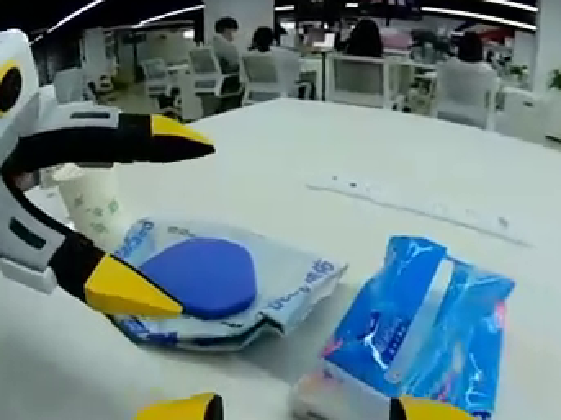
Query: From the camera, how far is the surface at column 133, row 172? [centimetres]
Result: The surface at column 133, row 172 sits 55.6 centimetres from the camera.
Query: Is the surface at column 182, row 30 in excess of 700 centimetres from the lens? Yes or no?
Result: No.
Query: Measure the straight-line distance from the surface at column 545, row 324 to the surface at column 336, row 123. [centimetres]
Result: In the real scene, the surface at column 545, row 324 and the surface at column 336, row 123 are separated by 66.3 centimetres, point to point.
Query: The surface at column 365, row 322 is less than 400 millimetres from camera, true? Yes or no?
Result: Yes.
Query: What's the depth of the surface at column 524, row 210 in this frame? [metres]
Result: The surface at column 524, row 210 sits 0.390 metres from the camera.
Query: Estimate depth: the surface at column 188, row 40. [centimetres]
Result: The distance between the lens and the surface at column 188, row 40 is 500.6 centimetres.
